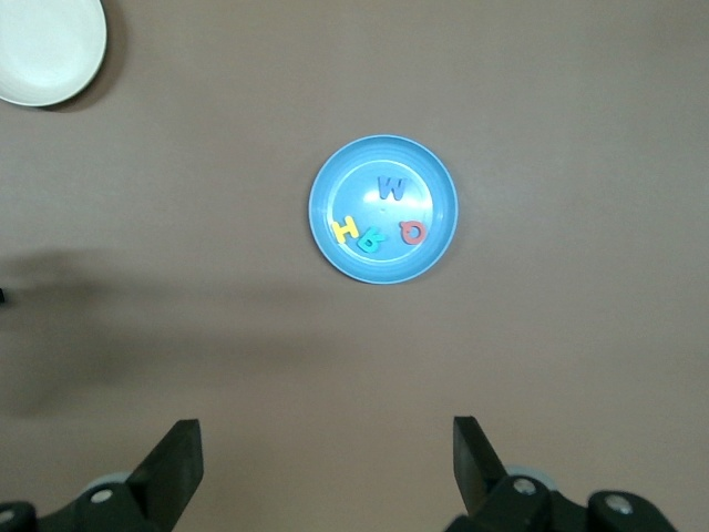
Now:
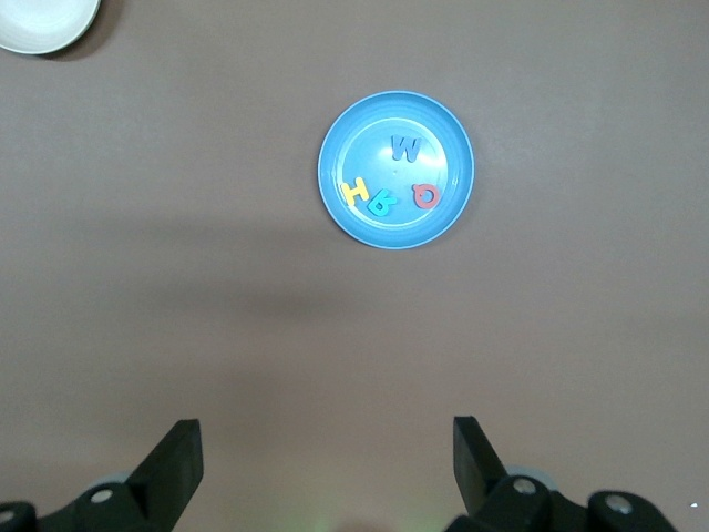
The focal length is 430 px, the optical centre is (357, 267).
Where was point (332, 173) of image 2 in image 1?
[323, 213]
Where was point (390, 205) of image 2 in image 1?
[379, 242]
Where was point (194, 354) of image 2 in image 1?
[185, 396]
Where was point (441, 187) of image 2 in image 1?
[427, 224]
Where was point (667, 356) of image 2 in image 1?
[653, 381]
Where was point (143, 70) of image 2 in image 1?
[140, 119]
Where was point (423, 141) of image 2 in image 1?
[408, 181]
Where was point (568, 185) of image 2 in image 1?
[546, 219]
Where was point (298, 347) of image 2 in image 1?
[291, 386]
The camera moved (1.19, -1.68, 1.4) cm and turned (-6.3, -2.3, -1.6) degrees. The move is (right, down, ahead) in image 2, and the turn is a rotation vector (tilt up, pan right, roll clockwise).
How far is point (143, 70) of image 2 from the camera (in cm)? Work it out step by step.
Same point in image 1: (140, 119)
Lens distortion: small
Corrected for the turn = (140, 119) rotated by (6.3, 2.3, 1.6) degrees = (157, 61)
Shift in x = 157 - 143 = 14 px
Pixels from centre = 157 - 357 = -200 px
Depth = (focal length * move right - pixels from centre * move ahead) / shift = (430 * 1.19 - (-200) * 1.4) / 14 = (511.7 - (-280)) / 14 = 791.7 / 14 = 56.6 cm
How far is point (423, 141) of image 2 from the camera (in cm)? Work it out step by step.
Same point in image 1: (408, 181)
Lens distortion: small
Corrected for the turn = (408, 181) rotated by (6.3, 2.3, 1.6) degrees = (430, 132)
Shift in y = 132 - 141 = -9 px, too small to triangulate
Estimated depth: about 55.1 cm
